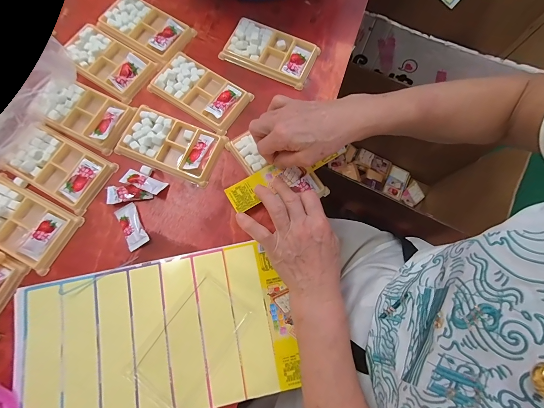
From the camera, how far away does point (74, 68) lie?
1.300 feet

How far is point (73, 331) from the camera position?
320 millimetres

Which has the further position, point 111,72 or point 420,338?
point 111,72

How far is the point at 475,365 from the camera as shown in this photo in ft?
0.60

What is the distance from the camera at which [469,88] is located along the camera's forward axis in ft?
0.97

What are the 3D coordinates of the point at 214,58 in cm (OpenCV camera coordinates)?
(-9.0, -22.9, 41.8)

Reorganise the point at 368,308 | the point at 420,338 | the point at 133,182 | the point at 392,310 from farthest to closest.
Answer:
the point at 133,182, the point at 368,308, the point at 392,310, the point at 420,338

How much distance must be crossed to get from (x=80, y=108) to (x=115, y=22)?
0.15 m

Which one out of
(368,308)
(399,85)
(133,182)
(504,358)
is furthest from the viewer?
(399,85)

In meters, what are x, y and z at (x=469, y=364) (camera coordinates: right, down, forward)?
(0.137, 0.111, 0.185)

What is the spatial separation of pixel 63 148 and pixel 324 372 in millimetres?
423

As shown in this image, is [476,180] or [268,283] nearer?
[268,283]

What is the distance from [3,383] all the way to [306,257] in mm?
368

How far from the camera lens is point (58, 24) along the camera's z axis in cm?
42.6

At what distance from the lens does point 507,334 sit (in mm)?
178

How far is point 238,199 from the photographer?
1.133 feet

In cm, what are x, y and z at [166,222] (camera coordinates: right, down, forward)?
(-13.9, 2.4, 35.1)

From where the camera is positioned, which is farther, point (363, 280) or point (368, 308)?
point (363, 280)

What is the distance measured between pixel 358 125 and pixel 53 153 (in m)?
0.40

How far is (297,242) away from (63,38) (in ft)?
1.59

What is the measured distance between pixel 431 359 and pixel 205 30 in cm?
50.8

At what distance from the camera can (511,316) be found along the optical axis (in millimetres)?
179

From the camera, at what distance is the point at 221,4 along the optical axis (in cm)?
43.4
